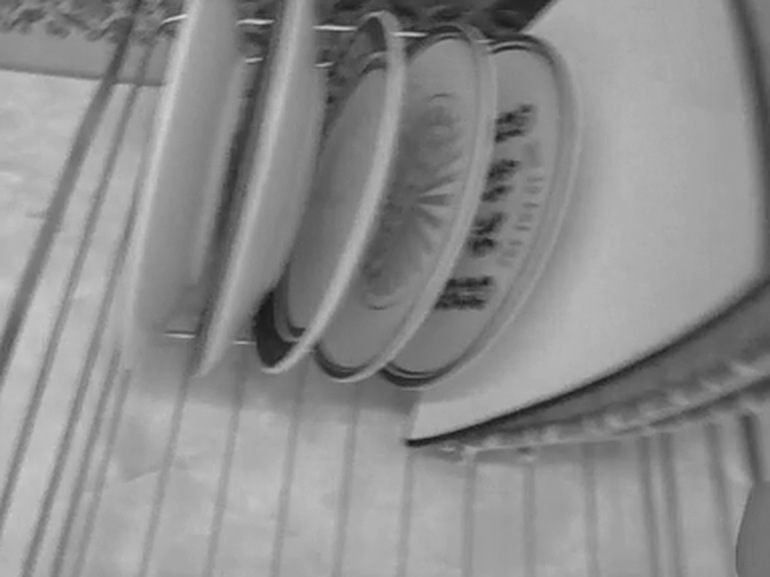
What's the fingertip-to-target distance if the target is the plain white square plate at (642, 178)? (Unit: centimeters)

24.9

